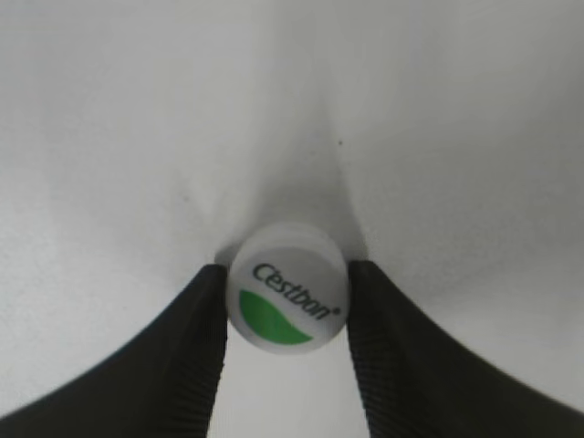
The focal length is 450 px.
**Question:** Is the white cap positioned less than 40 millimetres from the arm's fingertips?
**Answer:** Yes

